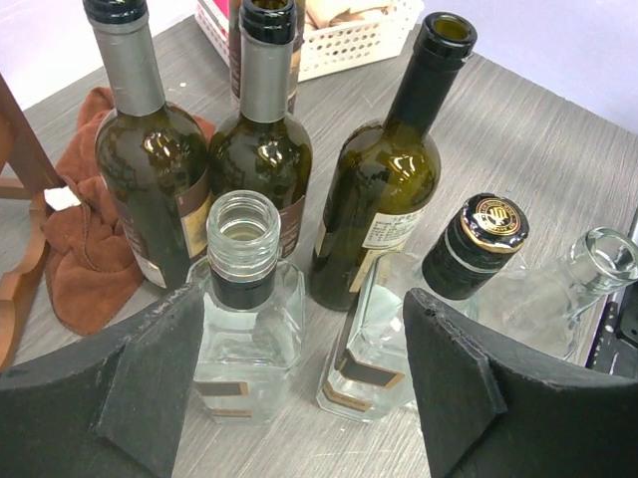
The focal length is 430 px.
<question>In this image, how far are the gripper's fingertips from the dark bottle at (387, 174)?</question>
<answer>0.157 m</answer>
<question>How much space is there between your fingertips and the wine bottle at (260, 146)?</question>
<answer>0.149 m</answer>
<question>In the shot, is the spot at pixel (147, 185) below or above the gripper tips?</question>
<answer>above</answer>
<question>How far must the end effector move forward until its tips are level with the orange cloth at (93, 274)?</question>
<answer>0.152 m</answer>
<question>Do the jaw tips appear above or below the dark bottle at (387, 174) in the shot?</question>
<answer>below</answer>
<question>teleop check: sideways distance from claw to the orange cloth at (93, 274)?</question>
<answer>left 0.199 m</answer>
